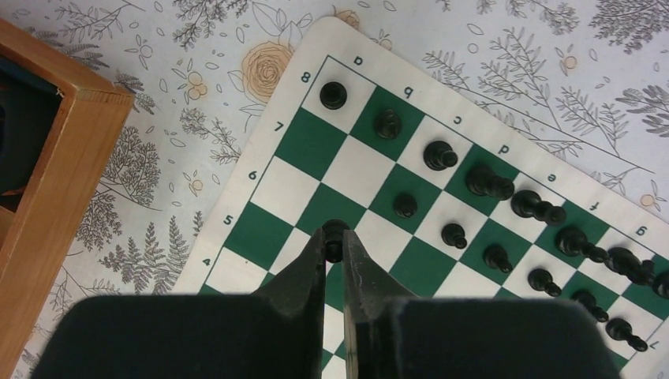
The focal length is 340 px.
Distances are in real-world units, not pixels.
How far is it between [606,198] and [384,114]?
0.525 feet

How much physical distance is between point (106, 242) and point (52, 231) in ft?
0.111

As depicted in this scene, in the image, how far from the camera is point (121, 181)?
243 mm

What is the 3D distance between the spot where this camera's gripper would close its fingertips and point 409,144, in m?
0.104

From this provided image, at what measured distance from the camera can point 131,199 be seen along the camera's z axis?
0.245 metres

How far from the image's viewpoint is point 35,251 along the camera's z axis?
222mm

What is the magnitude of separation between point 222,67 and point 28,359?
0.283 metres

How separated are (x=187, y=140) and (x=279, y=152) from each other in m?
0.065

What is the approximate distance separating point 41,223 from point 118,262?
0.057 meters

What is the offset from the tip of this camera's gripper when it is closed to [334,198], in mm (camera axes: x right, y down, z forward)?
(-2, -15, 86)

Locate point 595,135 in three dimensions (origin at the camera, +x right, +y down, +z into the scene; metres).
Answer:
(0.169, -0.038, 0.221)

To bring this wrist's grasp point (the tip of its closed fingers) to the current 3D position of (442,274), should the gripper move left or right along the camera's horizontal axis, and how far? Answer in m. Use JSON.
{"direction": "right", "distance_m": 0.075}

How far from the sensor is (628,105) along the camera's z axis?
21.7 centimetres

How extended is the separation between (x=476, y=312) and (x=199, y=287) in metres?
0.256

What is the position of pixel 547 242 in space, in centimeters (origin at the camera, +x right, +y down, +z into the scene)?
(14.5, 3.4, 23.4)

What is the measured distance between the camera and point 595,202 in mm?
227

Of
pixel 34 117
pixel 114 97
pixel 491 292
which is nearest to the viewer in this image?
pixel 34 117

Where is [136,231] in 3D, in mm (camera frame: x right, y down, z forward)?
(-148, 28, 249)

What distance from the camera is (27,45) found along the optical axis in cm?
20.2

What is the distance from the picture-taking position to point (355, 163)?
23.0 cm

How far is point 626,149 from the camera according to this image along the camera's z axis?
0.222m

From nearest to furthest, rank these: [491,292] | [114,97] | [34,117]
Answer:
[34,117] < [114,97] < [491,292]

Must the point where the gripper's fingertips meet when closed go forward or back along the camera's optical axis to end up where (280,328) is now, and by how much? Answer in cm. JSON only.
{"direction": "back", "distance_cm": 11.1}

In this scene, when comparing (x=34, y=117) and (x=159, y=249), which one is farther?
(x=159, y=249)

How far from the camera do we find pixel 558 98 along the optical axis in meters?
0.218

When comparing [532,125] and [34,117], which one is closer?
[34,117]
